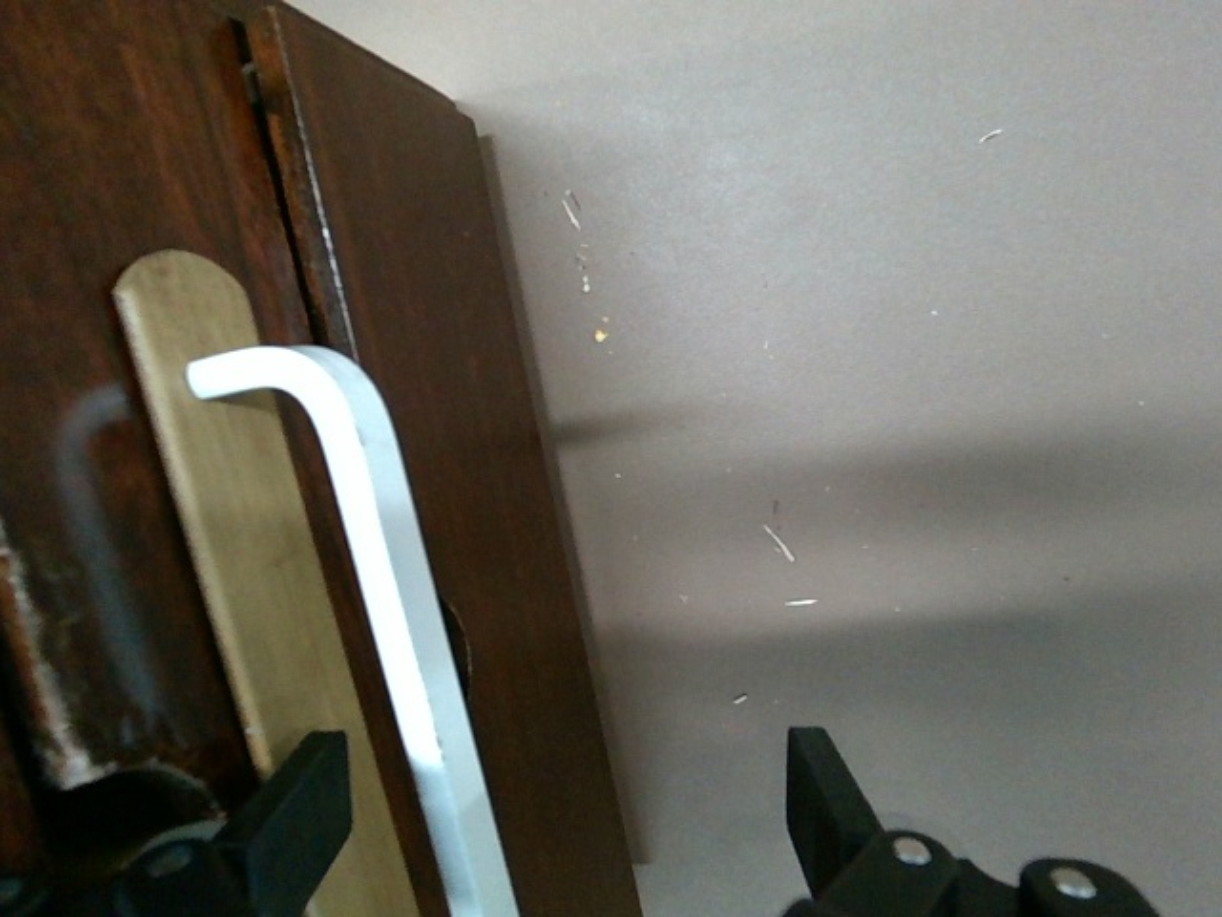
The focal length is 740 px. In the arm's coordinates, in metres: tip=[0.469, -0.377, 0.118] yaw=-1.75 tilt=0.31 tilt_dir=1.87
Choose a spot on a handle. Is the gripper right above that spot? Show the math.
Handle: pixel (340, 400)
Spot straight below the gripper: (681, 555)
Error right in the image: about -0.031 m
Error up in the image: about 0.081 m
Image right, in the arm's axes = (cos(yaw), sin(yaw)) = (cos(-1.75), sin(-1.75)) = (-0.178, -0.984)
Image up, in the arm's axes = (-sin(yaw), cos(yaw)) = (0.984, -0.178)
Move = error right * image right + error up * image up = -0.031 * (-0.178, -0.984) + 0.081 * (0.984, -0.178) = (0.085, 0.016) m
New position = tip + move = (0.469, -0.377) + (0.085, 0.016) = (0.554, -0.361) m
Length of the move = sqrt(0.085^2 + 0.016^2) = 0.086 m
Lined up (within 0.02 m)? 0.086 >= 0.02, so no
